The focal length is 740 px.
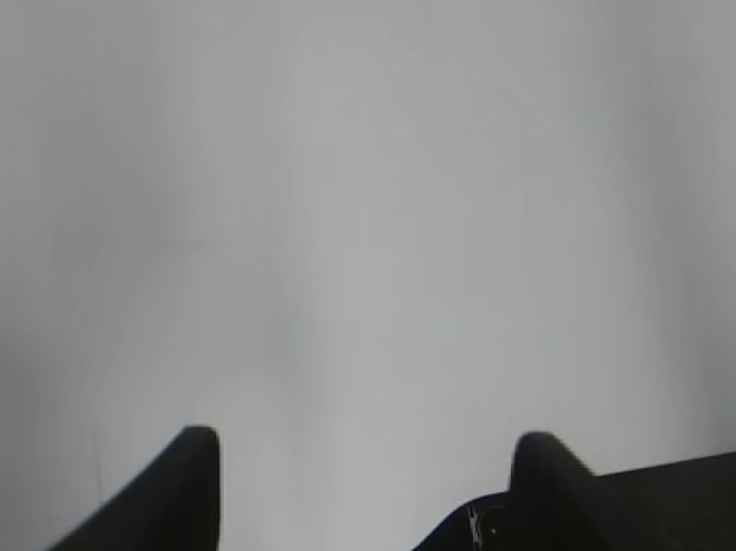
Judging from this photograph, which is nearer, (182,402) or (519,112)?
(182,402)

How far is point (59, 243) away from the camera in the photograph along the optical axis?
395 mm

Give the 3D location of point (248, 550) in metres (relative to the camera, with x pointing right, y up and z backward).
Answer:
(-0.059, -0.137, -0.372)

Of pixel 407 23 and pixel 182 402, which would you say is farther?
pixel 407 23

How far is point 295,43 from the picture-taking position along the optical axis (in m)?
0.430

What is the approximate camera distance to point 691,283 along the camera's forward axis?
42.2 cm

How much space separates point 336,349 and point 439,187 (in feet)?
0.356

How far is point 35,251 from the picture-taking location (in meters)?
0.393

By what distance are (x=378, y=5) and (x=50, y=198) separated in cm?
21.6

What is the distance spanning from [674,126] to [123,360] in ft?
1.111

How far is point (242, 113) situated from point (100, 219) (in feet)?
0.319

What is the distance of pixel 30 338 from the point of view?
0.383 metres

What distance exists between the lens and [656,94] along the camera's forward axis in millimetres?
444

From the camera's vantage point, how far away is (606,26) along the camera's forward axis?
0.450 meters

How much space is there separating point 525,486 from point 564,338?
1.016ft

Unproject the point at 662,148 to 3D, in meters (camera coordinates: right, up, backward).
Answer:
(0.172, 0.074, -0.437)

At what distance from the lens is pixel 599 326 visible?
412 mm

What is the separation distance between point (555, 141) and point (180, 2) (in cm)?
23.1

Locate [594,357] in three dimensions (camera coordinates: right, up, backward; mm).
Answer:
(124, -44, -408)

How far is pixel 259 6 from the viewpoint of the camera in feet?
1.419
